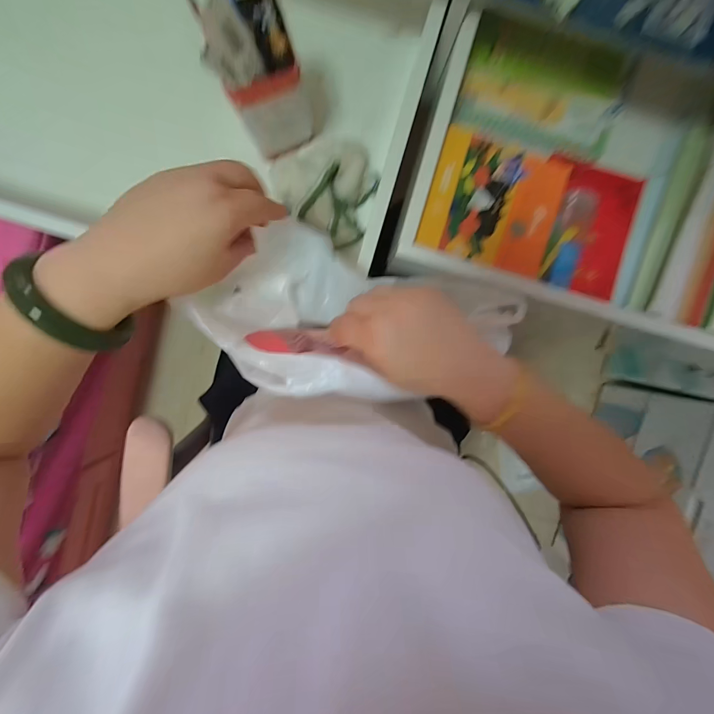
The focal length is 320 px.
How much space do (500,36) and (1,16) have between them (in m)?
0.618

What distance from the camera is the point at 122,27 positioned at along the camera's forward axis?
1.630 feet

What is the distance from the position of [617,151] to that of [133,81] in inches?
29.46

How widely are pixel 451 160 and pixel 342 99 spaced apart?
0.178 meters

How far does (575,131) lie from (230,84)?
41.0 cm

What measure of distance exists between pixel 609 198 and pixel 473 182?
0.693 ft

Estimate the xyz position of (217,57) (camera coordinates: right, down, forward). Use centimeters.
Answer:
(-10.9, -23.5, 25.3)

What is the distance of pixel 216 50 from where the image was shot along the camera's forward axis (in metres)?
0.249

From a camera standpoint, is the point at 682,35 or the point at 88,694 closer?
the point at 88,694

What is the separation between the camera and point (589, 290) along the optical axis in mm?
423

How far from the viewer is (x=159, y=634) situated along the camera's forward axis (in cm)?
12.7

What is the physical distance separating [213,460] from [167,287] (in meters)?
0.115

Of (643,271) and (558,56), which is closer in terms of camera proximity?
(558,56)

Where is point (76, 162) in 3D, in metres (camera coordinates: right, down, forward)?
(-0.450, -0.312, 0.518)

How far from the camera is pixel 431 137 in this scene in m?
0.337

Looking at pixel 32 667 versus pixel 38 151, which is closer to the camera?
pixel 32 667

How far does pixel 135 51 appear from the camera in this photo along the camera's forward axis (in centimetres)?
51.8

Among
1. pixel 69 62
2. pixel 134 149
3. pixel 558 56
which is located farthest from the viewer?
pixel 134 149

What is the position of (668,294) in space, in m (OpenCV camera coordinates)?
(0.389, -0.079, 0.403)

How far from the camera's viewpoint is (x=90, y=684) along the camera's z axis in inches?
4.58

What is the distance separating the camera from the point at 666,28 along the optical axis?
0.293 m

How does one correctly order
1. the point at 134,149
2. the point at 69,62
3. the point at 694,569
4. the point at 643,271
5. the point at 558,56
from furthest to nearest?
the point at 134,149, the point at 69,62, the point at 643,271, the point at 558,56, the point at 694,569

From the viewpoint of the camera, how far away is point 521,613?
0.156 metres
